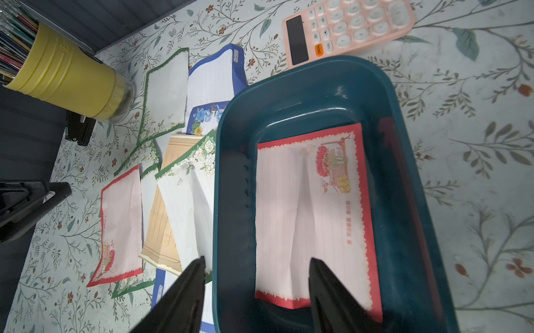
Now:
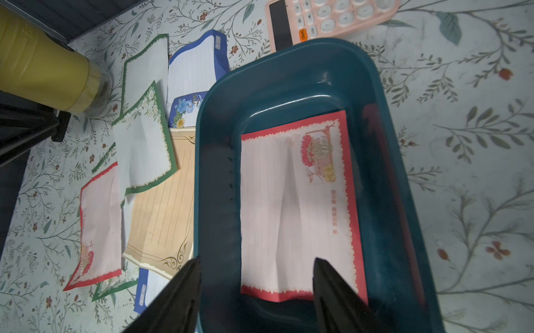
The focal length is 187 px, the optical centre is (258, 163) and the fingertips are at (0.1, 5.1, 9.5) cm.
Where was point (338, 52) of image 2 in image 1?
[353, 69]
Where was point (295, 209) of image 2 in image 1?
[309, 218]
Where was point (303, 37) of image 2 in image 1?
[319, 52]
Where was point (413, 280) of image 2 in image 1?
[430, 294]
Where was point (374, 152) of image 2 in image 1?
[389, 165]
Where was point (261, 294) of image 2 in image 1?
[275, 300]
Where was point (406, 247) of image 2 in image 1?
[422, 260]
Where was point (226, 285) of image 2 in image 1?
[241, 290]
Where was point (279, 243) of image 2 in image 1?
[293, 250]
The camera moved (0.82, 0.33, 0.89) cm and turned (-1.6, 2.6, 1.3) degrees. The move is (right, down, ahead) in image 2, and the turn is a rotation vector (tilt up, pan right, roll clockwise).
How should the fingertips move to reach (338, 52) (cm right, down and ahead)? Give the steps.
Match in image 1: (353, 69)
Lens distortion: small
Without the rotation = (353, 69) rotated by (1.6, -2.6, -1.3) degrees = (342, 62)
Shift in y = 62 - 52 = 10 px
Pixels from centre = 62 - 163 = -101 px
Depth = (focal length × move down - pixels from centre × move ahead) / shift = (187 × 0.33 - (-101) × 0.89) / 10 = (61.71 - (-89.89)) / 10 = 151.6 / 10 = 15.2 cm
Right of the camera ≈ 6.5 cm
Down from the camera ≈ -8.4 cm
From the fingertips = (right, down, depth) - fingertips = (6.5, -8.4, 15.2) - (0.1, 5.1, 9.5) = (6.4, -13.5, 5.7) cm
Would closing now pinch that exact spot? no
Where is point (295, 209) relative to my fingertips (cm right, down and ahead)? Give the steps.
Match in image 1: (309, 218)
Lens distortion: small
Without the rotation = (309, 218) rotated by (1.6, -2.6, -1.3) degrees = (301, 211)
Shift in x = 301 - 295 = 6 px, too small to triangulate
Estimated depth ≈ 19.6 cm
Right of the camera ≈ 3.8 cm
Down from the camera ≈ 4.5 cm
From the fingertips = (right, down, depth) - fingertips = (3.8, 4.5, 19.6) - (0.1, 5.1, 9.5) = (3.7, -0.6, 10.1) cm
Would closing now pinch that exact spot? no
